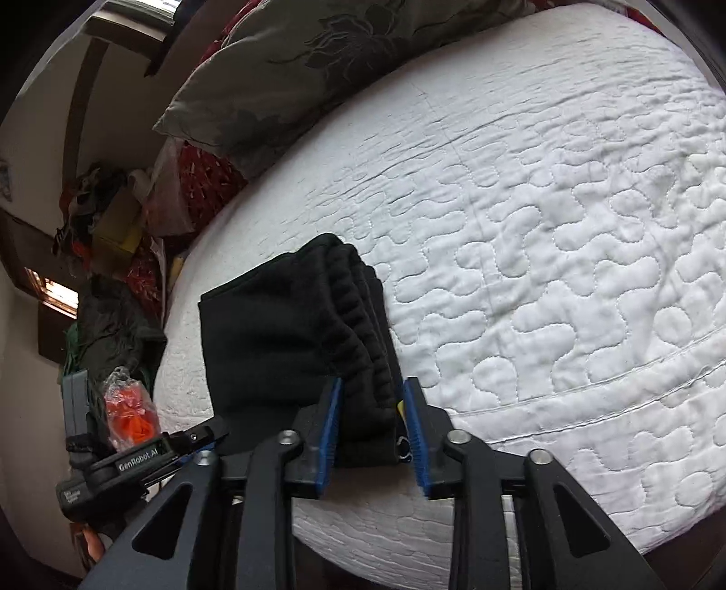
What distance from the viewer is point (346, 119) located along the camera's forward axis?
302 millimetres

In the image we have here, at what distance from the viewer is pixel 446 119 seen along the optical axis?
18.7cm

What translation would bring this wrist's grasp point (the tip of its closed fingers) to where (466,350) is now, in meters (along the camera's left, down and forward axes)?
(-0.047, -0.017, 0.003)

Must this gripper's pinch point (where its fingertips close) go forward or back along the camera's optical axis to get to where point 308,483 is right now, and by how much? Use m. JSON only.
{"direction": "back", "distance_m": 0.066}

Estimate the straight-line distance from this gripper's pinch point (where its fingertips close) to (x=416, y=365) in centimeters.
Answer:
3.0

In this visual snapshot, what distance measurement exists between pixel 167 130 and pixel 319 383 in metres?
0.578

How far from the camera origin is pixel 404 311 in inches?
6.28

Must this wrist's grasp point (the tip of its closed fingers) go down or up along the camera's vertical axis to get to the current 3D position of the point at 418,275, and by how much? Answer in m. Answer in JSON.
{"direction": "up", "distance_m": 0.057}

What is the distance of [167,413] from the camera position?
0.433m

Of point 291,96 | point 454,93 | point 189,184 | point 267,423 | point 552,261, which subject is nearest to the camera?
point 552,261

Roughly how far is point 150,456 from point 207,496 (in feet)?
0.451

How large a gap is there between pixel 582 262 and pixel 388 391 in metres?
0.112

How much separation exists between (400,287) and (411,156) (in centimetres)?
11.5

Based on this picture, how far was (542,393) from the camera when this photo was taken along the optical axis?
10.2 cm

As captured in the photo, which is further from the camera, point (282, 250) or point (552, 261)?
point (282, 250)

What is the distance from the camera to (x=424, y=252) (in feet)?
0.534

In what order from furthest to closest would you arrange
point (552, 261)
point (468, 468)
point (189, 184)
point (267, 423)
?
point (189, 184) → point (267, 423) → point (552, 261) → point (468, 468)

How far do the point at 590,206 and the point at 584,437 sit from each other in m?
0.111

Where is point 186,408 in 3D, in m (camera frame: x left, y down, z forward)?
(0.283, 0.150, 0.344)

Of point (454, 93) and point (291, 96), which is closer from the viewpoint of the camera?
point (454, 93)

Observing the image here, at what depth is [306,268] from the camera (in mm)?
148

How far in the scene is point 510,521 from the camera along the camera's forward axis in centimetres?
9.0

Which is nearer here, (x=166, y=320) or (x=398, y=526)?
(x=398, y=526)

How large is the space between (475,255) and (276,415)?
147mm

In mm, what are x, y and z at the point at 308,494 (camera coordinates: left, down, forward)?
(17, 51, 65)

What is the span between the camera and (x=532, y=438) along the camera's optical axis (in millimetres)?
99

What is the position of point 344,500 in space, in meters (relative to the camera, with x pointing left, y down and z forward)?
(0.017, 0.127, 0.157)
